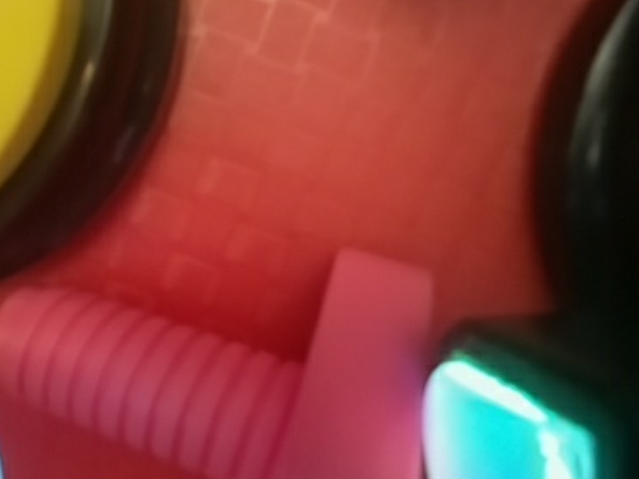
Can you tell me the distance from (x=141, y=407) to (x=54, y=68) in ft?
0.14

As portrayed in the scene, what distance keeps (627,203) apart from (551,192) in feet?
0.04

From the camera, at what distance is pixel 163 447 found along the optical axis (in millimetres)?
73

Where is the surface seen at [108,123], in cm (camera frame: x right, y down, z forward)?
(-2.6, -1.5, 6.9)

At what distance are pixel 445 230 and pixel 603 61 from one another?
0.03m

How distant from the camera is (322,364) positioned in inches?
2.61

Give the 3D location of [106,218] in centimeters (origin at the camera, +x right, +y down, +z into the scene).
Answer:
(-3.3, -0.3, 8.6)

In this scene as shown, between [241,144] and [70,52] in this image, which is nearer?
[70,52]

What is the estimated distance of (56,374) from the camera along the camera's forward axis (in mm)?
75

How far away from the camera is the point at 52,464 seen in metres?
0.09

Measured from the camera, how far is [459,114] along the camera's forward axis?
90 millimetres

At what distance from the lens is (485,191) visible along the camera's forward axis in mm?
92

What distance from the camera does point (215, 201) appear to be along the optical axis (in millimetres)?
88

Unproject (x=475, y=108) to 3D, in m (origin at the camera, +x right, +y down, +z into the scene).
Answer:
(0.024, -0.020, 0.090)

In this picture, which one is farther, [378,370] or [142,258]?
[142,258]

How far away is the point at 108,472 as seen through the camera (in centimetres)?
9.3

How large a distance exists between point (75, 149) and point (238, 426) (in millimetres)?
40

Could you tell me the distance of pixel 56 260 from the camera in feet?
0.28
